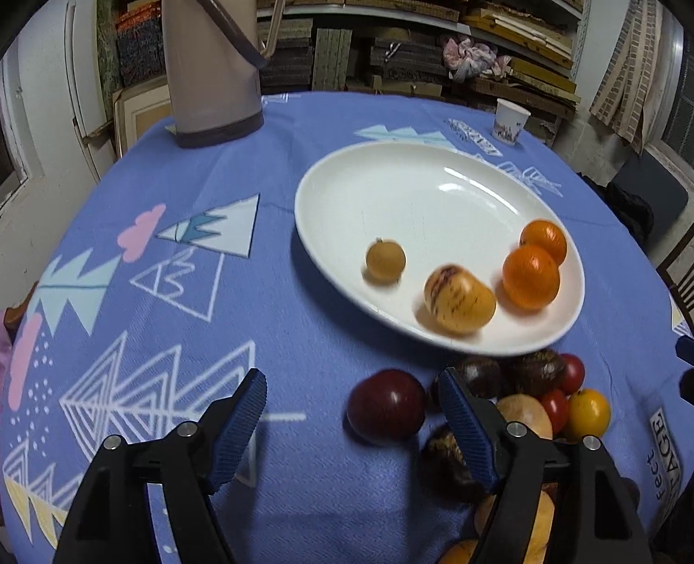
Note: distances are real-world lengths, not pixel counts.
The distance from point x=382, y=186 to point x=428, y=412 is 8.4 in.
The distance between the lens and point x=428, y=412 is 5.8 in.
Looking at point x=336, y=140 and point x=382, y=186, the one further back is point x=336, y=140.
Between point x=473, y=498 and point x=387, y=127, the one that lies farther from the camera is point x=387, y=127.
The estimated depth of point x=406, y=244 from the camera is 8.9 in.
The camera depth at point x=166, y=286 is 7.7 in.
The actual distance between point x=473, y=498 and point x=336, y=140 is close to 16.5 in.
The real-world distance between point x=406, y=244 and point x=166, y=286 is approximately 7.8 in.
